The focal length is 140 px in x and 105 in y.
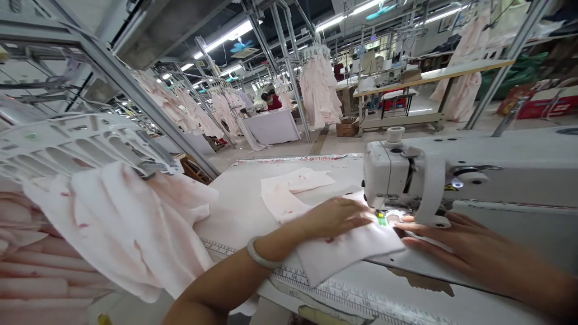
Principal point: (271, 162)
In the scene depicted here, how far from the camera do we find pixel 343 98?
9.542 ft

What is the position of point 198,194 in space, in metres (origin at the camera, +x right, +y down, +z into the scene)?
(-0.172, 0.101, 0.332)

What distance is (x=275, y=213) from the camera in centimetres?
36.2

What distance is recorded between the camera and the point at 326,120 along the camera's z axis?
222.9cm

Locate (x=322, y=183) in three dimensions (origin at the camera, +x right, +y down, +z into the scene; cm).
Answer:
(15.3, 8.8, 42.6)

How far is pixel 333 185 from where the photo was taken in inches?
16.32

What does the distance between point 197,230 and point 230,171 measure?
13.51 inches

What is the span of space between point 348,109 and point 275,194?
11.621 feet

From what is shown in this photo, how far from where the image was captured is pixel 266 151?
9.212ft

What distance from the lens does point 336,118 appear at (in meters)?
2.209

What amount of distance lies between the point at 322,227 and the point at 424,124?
2819 millimetres

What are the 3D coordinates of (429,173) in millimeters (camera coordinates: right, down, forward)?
(134, 14, 119)

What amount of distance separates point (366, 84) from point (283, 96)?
3.699 feet

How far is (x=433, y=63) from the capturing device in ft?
12.792

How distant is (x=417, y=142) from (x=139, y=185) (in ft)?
1.359

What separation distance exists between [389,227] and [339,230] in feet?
0.343

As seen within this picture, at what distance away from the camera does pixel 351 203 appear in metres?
0.280

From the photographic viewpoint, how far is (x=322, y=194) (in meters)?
0.394
